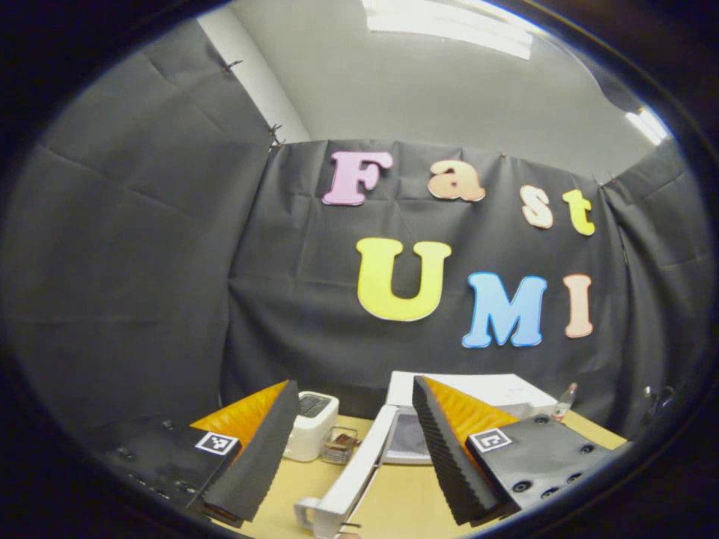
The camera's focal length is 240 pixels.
Input: What's the distance to point <278, 263> from the camera position?
1) 64.4 cm
2) 90.4 cm
Output: 2
Input: Need to know if point <221, 395> is further from the camera than point <473, 159>.
1) No
2) Yes
Output: 1
Input: From point <473, 159>, how far is point <220, 336>?
1) 78.3 cm
2) 145.3 cm
Output: 2
Input: Is the gap between the camera and point <220, 336> smaller than 33 cm?
1) No
2) Yes
Output: 1
Input: How far away from the viewer does point <238, 149> sit?
1) 115.3 cm
2) 81.0 cm
3) 56.9 cm
4) 40.0 cm
Output: 2
Input: Find the distance between point <374, 111> and the camera.
1) 30.8 cm
2) 197.8 cm
3) 106.4 cm
4) 57.2 cm
Output: 2
Input: How far away from the viewer does point <487, 435> sit?
1) 2.6 cm
2) 1.7 cm
3) 4.1 cm
4) 6.4 cm
Output: 4
